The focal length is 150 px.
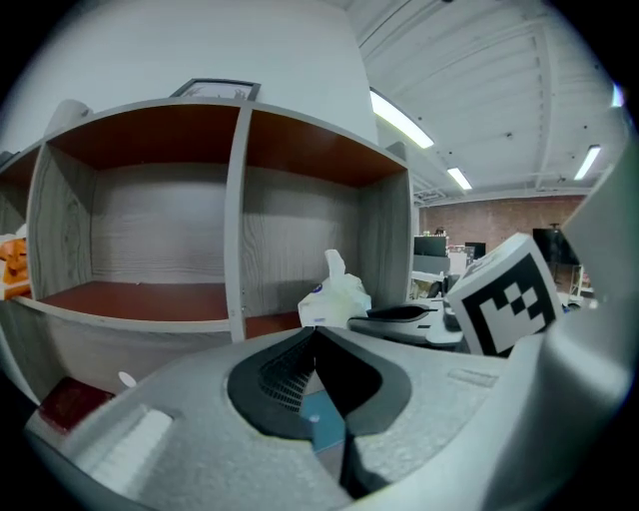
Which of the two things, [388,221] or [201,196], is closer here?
[201,196]

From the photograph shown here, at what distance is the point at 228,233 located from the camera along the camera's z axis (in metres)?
0.113

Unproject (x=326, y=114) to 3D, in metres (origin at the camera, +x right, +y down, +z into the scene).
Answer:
(0.022, -0.330, 0.281)

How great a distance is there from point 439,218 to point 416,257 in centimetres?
304.5

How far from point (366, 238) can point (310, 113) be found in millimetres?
308

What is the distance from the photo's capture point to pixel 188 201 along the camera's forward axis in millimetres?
190

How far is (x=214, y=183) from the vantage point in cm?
20.5

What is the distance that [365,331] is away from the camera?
0.460 ft

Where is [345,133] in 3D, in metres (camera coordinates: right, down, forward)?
(0.035, -0.149, 0.156)

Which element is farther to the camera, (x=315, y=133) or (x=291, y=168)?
(x=291, y=168)

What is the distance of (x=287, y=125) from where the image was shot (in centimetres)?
13.7

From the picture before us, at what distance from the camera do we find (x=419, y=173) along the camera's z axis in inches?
109.69

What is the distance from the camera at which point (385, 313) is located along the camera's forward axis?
17.1 cm

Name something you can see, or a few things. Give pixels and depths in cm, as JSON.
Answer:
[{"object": "pack", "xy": [337, 297], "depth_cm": 18.9}]

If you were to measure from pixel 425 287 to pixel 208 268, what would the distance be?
3237 mm

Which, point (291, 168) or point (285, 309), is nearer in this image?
point (291, 168)

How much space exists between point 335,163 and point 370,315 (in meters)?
0.234

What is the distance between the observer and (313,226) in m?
0.289
